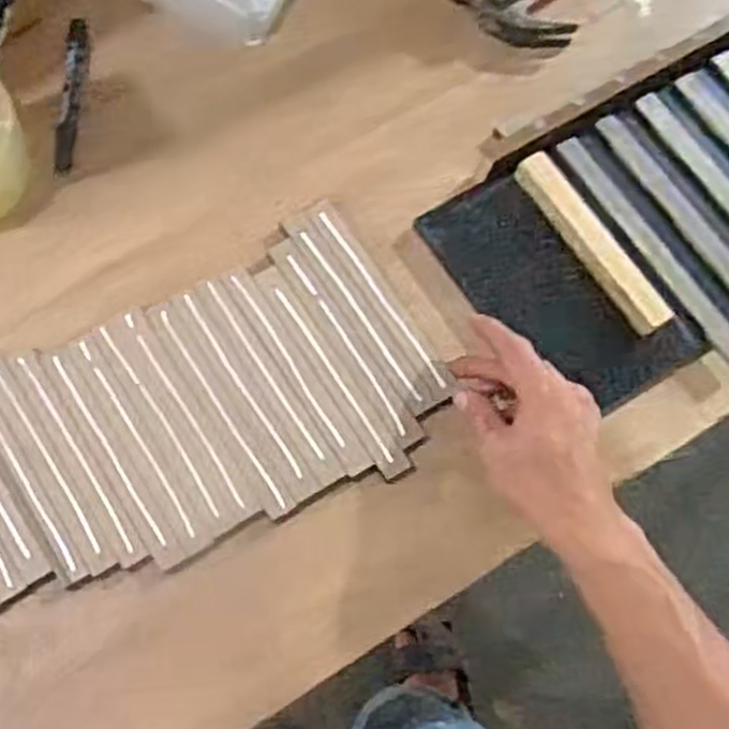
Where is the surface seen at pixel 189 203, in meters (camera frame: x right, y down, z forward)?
(-0.138, -0.122, 0.655)

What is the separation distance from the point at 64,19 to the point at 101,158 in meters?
0.115

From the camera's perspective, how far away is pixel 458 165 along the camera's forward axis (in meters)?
0.682

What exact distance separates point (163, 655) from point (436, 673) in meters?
0.957

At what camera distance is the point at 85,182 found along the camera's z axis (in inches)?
25.72

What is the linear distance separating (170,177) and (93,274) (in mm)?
100

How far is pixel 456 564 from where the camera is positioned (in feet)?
1.905

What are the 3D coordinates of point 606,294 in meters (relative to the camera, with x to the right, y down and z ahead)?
(0.163, -0.046, 0.646)

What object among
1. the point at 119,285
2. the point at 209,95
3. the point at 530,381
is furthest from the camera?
the point at 209,95

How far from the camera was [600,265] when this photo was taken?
25.32 inches

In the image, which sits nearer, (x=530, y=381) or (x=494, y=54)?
(x=530, y=381)

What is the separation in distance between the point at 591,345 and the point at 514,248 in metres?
0.090

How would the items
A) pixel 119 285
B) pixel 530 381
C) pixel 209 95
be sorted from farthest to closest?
pixel 209 95
pixel 119 285
pixel 530 381

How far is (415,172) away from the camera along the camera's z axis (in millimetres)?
676

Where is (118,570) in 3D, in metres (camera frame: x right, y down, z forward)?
(-0.164, 0.137, 0.541)

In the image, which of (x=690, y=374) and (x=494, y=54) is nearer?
(x=690, y=374)

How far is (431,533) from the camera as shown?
0.584 meters

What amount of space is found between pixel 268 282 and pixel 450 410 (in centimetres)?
16.0

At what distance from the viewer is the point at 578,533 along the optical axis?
1.655 ft

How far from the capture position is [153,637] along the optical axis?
53.3cm

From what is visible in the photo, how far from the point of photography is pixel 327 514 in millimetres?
579

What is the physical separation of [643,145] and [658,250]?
0.291ft
